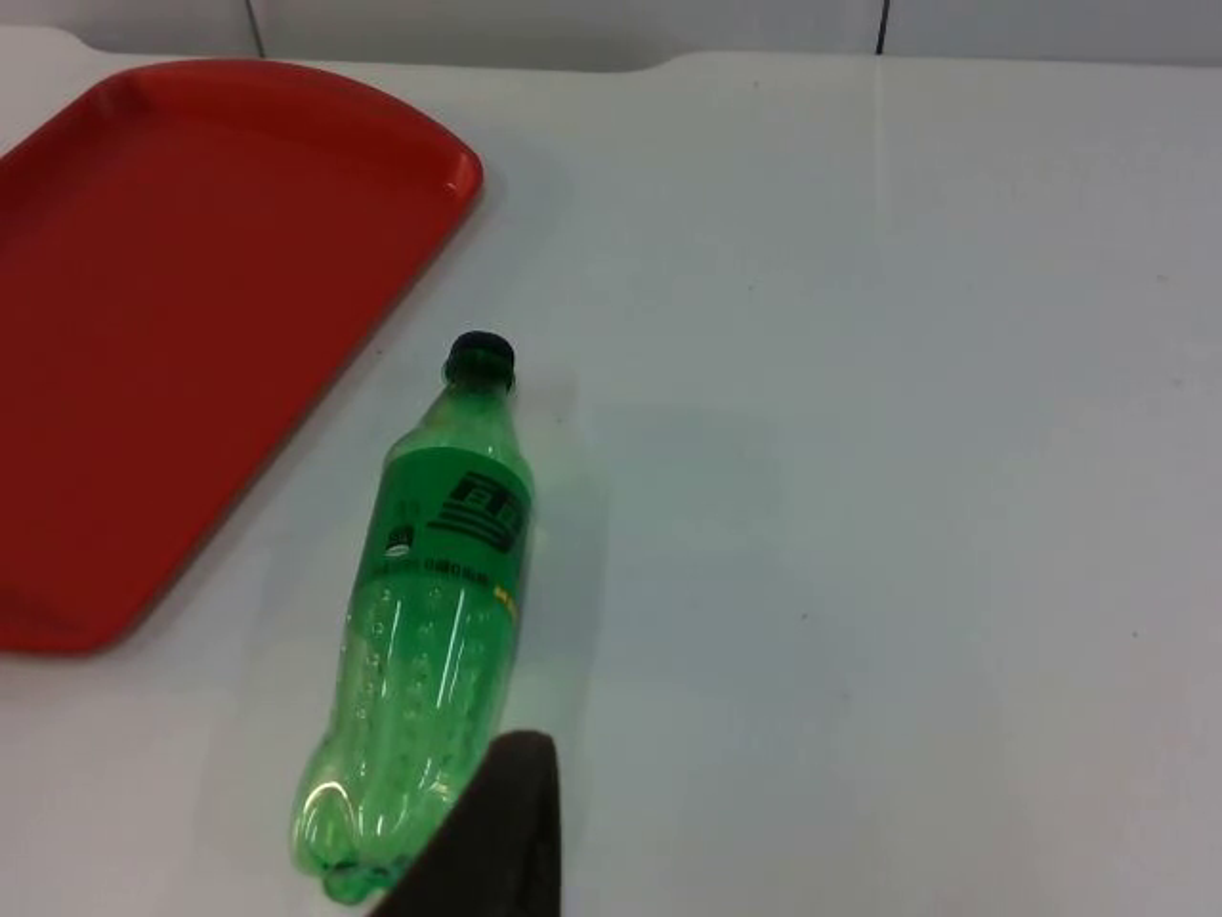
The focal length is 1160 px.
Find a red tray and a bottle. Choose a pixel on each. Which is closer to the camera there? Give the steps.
Red tray: pixel (218, 220), depth: about 62.8 cm
Bottle: pixel (430, 625), depth: about 39.5 cm
Comparison: 39.5 < 62.8
Closer to the camera: bottle
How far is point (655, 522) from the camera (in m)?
0.49
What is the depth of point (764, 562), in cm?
47.8
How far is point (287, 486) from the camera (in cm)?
51.1
